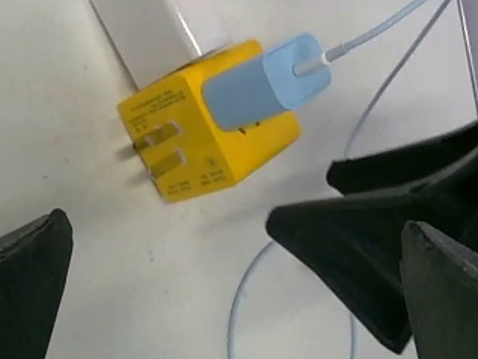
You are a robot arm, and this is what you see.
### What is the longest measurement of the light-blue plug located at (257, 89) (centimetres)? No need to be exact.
5 cm.

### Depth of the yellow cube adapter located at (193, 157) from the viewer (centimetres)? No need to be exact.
29 cm.

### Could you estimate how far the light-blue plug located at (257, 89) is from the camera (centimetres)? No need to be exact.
26 cm.

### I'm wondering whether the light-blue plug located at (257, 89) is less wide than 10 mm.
No.

